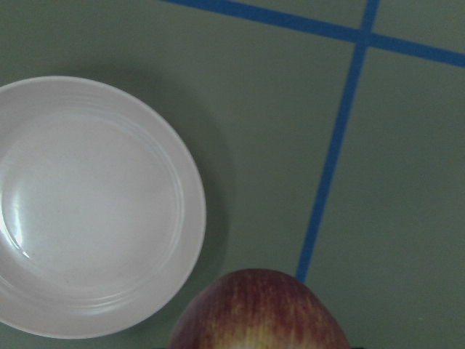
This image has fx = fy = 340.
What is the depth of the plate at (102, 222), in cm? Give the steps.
Actual span ≈ 19.1 cm
Opposite edges: (102, 83), (102, 334)
Span in pixels = 334 - 83 = 251 px
Depth = focal length · actual span / span in pixels = 340 · 19.1 / 251 = 25.9 cm
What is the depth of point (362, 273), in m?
0.293
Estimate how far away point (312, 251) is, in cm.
28.3
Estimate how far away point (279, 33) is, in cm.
24.4
